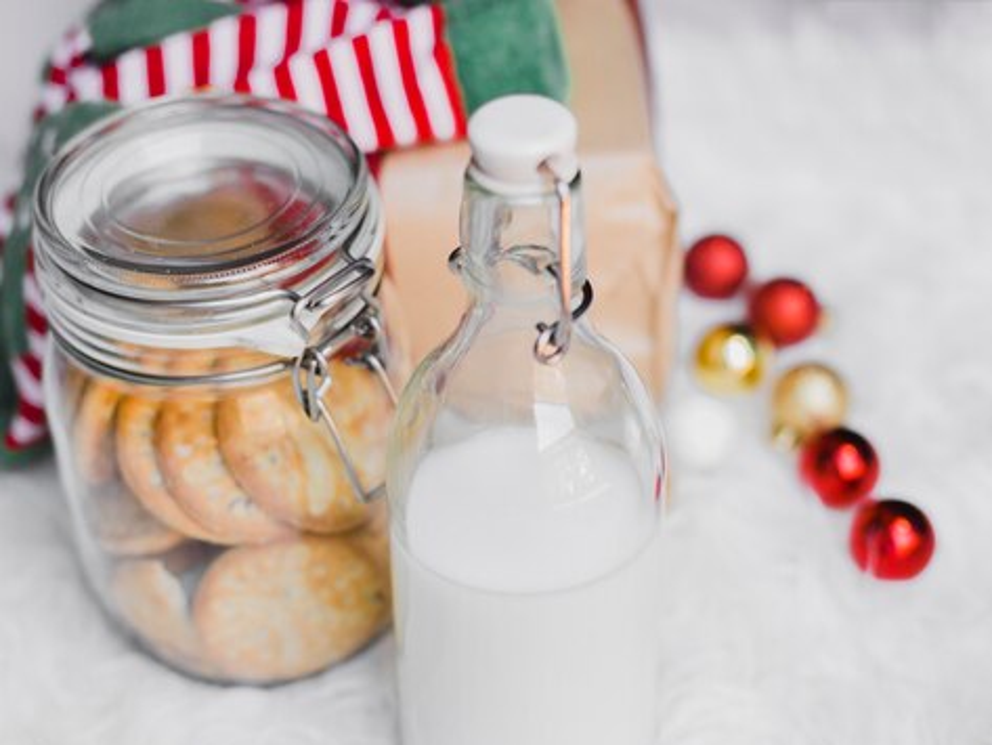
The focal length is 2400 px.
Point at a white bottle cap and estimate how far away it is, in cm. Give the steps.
Location: (523, 143)
Endpoints: (475, 152), (577, 133)
Size in pixels = sqrt((577 - 475)^2 + (152 - 133)^2) = 104 px
True size ≈ 2.5 cm
Distance = focal length * true size / size in pixels = 2400 * 2.5 / 104 = 57.7 cm
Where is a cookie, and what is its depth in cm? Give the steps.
Location: (288, 607)
Endpoints: (198, 628), (384, 586)
Size in pixels = sqrt((384 - 198)^2 + (628 - 586)^2) = 191 px
True size ≈ 5.4 cm
Distance = focal length * true size / size in pixels = 2400 * 5.4 / 191 = 67.9 cm
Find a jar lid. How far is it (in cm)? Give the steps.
Location: (206, 225)
Endpoints: (38, 238), (378, 217)
Size in pixels = sqrt((378 - 38)^2 + (238 - 217)^2) = 341 px
True size ≈ 9.1 cm
Distance = focal length * true size / size in pixels = 2400 * 9.1 / 341 = 64.0 cm
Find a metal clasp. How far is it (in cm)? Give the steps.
Location: (565, 275)
Endpoints: (552, 162), (556, 362)
Size in pixels = sqrt((556 - 552)^2 + (362 - 162)^2) = 200 px
True size ≈ 5.0 cm
Distance = focal length * true size / size in pixels = 2400 * 5.0 / 200 = 60.0 cm
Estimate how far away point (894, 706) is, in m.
0.692
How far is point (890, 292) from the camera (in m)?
0.842
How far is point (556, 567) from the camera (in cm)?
60.6
